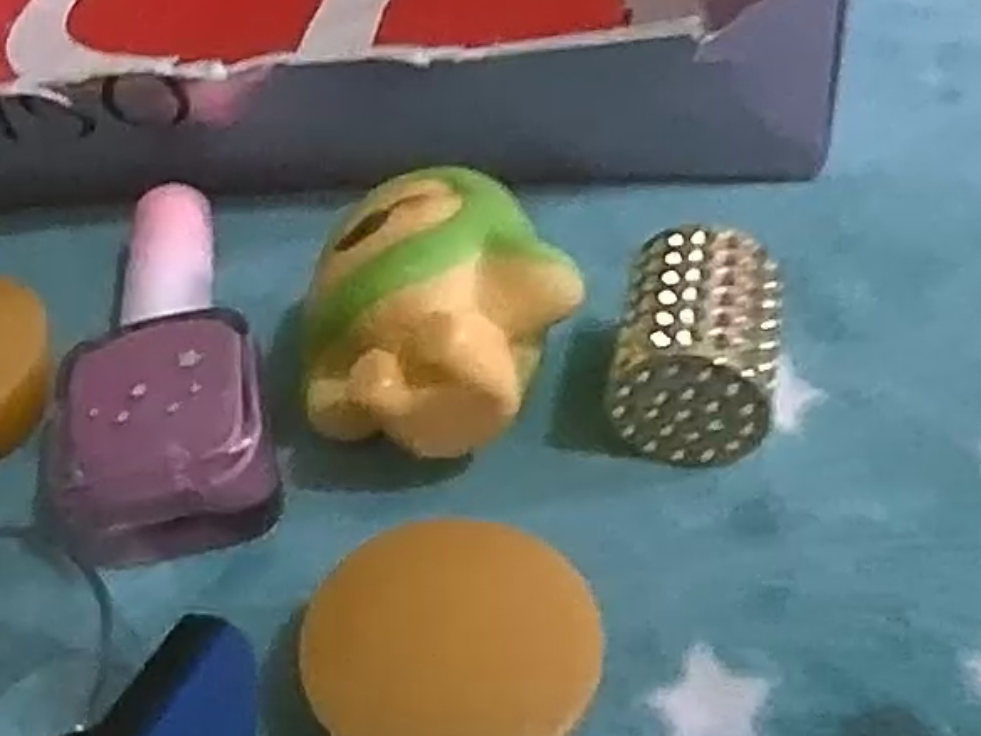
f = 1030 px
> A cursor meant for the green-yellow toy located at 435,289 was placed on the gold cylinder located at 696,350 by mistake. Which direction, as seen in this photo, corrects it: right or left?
left
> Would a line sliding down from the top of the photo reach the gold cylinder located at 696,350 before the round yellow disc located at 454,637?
yes
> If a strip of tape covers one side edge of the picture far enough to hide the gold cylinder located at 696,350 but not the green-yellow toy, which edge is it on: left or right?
right
